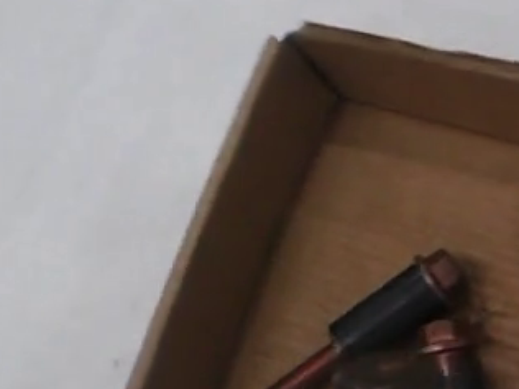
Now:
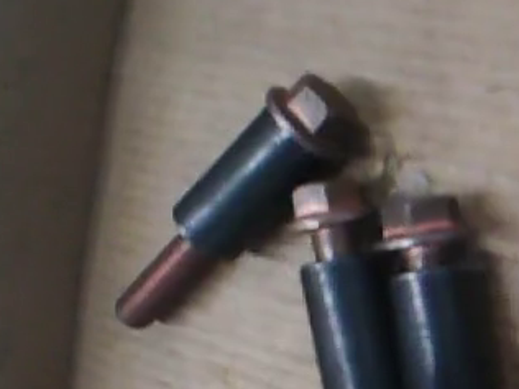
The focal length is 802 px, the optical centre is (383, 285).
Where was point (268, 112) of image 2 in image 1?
[414, 269]
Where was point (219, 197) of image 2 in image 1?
[366, 322]
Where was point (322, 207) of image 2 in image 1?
[449, 337]
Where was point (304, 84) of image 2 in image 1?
[442, 255]
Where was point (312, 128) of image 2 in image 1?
[446, 285]
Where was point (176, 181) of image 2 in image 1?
[317, 308]
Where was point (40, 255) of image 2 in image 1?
[210, 345]
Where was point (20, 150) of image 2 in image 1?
[221, 269]
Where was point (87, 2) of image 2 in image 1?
[280, 177]
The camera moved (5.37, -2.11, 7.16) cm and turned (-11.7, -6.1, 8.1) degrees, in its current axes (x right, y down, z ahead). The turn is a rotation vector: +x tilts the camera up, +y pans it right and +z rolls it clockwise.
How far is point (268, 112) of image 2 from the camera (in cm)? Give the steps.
In image 1: (414, 269)
Lens distortion: small
Without the rotation = (414, 269) rotated by (11.7, 6.1, -8.1) degrees = (488, 91)
Shift in x = 488 - 268 = 220 px
Pixels from centre = 488 - 383 = 105 px
Depth = (focal length × move right - pixels from centre × move ahead) / shift = (802 × 5.37 - 105 × 7.16) / 220 = (4306.74 - 751.8) / 220 = 3554.94 / 220 = 16.2 cm
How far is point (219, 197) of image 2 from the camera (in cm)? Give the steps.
In image 1: (366, 322)
Lens distortion: small
Without the rotation = (366, 322) rotated by (11.7, 6.1, -8.1) degrees = (446, 153)
Shift in x = 446 - 219 = 227 px
Pixels from centre = 446 - 383 = 63 px
Depth = (focal length × move right - pixels from centre × move ahead) / shift = (802 × 5.37 - 63 × 7.16) / 227 = (4306.74 - 451.08) / 227 = 3855.66 / 227 = 17.0 cm
